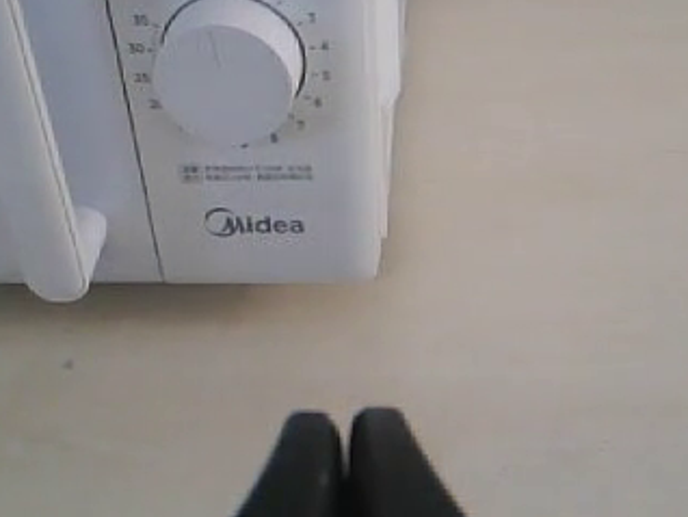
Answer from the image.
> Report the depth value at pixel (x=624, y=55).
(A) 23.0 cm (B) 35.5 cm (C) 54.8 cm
C
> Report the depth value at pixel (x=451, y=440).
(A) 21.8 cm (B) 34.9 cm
B
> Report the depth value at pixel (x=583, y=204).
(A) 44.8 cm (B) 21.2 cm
A
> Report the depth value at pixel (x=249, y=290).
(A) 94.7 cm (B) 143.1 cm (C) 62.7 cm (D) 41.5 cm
D
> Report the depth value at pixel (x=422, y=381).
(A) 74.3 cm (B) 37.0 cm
B
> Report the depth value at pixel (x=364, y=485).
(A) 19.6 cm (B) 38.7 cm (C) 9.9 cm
C
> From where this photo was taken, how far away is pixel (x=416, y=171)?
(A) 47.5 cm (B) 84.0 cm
A
